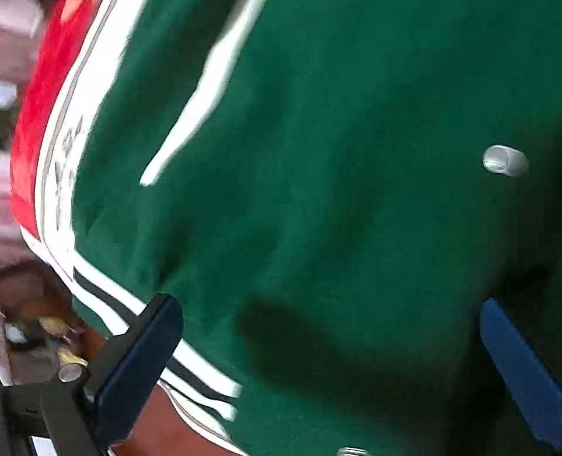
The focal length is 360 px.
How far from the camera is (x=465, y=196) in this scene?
0.104m

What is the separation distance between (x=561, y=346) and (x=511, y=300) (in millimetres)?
27

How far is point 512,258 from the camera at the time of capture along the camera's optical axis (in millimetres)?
94

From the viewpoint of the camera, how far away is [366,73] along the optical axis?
4.81 inches

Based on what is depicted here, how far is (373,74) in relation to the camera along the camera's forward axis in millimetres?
120

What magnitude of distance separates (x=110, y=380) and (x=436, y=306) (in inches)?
3.87

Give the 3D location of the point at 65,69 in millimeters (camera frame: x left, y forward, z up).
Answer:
(325, 419, 216)

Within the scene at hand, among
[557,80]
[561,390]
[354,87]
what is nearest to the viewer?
[561,390]

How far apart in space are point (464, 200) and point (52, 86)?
22.94 inches

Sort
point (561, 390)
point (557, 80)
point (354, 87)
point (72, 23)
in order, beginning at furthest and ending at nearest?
point (72, 23) > point (354, 87) > point (557, 80) > point (561, 390)

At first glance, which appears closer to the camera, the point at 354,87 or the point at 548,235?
the point at 548,235

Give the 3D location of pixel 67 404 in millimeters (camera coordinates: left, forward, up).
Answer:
(48, 62, -40)

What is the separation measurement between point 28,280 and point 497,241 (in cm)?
209.0

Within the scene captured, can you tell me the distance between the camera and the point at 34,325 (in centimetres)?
157.4

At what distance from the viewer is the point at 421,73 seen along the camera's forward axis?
110 mm

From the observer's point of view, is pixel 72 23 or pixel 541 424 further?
pixel 72 23

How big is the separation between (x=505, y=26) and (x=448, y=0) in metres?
0.024

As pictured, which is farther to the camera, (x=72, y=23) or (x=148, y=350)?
(x=72, y=23)

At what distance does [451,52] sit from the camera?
103 millimetres

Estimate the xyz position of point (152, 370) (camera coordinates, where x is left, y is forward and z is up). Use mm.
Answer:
(38, 95, -42)

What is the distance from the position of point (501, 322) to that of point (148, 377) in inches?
3.96

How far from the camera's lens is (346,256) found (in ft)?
0.424

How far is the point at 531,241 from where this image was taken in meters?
0.091
